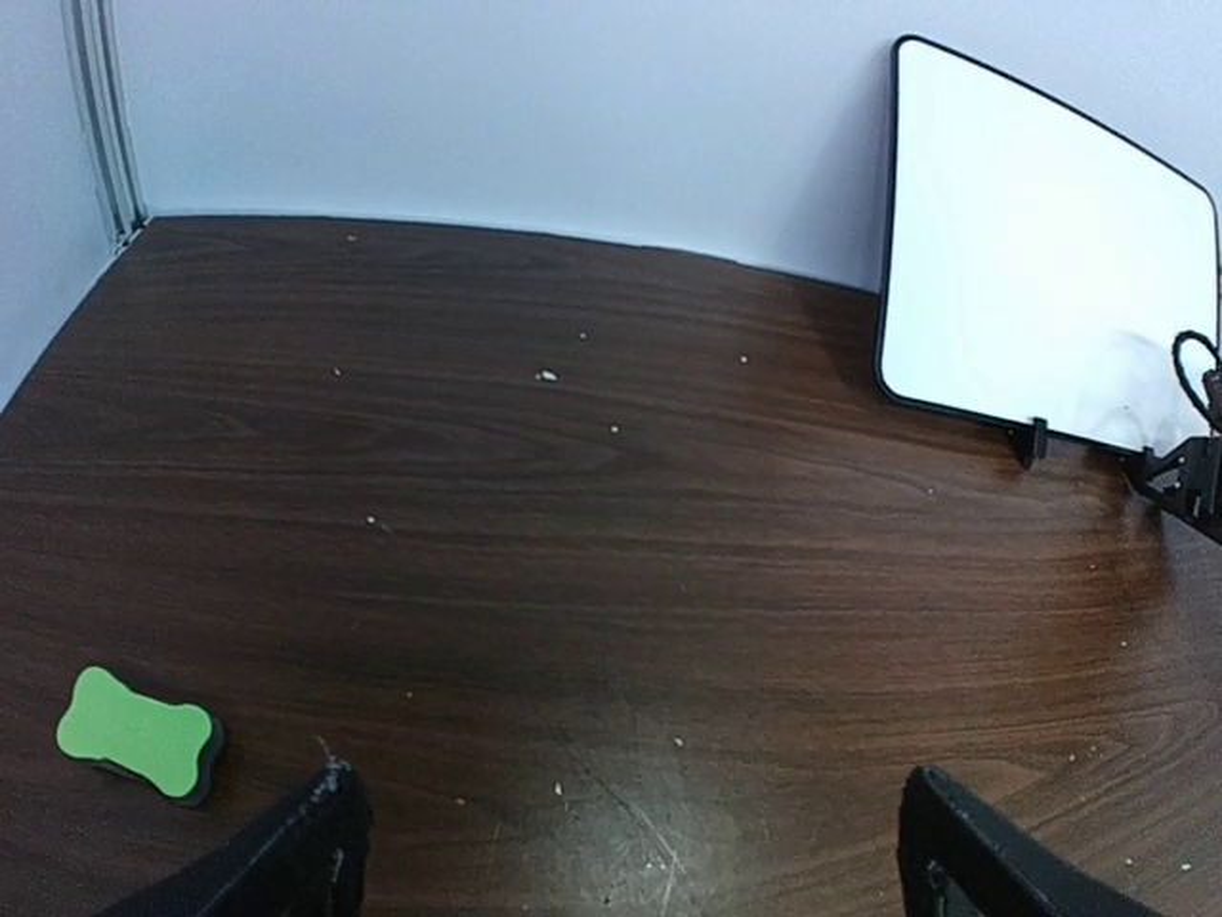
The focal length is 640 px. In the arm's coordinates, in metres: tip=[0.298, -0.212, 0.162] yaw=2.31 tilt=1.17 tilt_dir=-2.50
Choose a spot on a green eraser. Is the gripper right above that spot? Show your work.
Green eraser: at (140, 730)
Going straight down, the gripper lands at: (543, 890)
Gap right in the picture ≈ -0.163 m
Gap up in the picture ≈ 0.029 m
Picture right, in the arm's axes = (cos(yaw), sin(yaw)) = (cos(2.31), sin(2.31)) = (-0.674, 0.739)
Picture up, in the arm's axes = (-sin(yaw), cos(yaw)) = (-0.739, -0.674)
Move = gap right × picture right + gap up × picture up = -0.163 × (-0.674, 0.739) + 0.029 × (-0.739, -0.674) = (0.088, -0.140) m
Goal = tip + move = (0.298, -0.212) + (0.088, -0.140) = (0.386, -0.352) m
Length of the move = √(0.088² + (-0.140)²) = 0.165 m
Lined up (within 0.02 m)? 0.165 ≥ 0.02, so no
